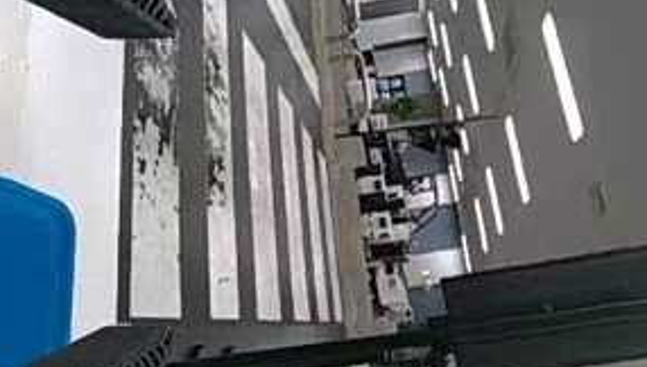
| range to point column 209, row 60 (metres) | 3.12 |
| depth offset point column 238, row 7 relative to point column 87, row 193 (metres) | 3.33 |
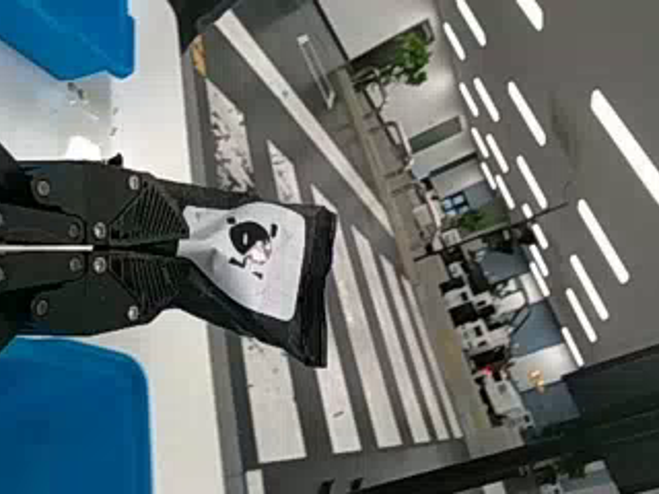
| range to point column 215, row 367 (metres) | 1.74 |
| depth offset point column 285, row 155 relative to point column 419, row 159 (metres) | -4.00 |
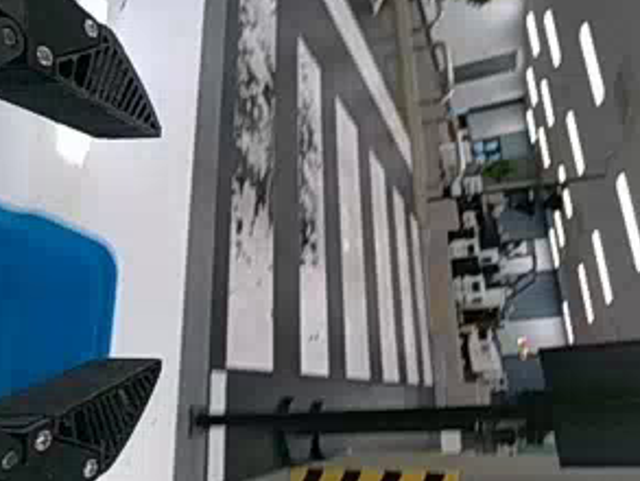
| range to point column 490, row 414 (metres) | 1.30 |
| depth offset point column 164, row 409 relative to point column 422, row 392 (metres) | -4.96 |
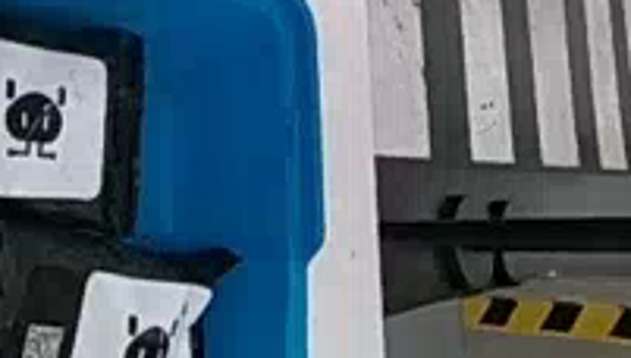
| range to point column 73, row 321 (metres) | 0.24 |
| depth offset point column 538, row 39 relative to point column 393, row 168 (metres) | 1.16 |
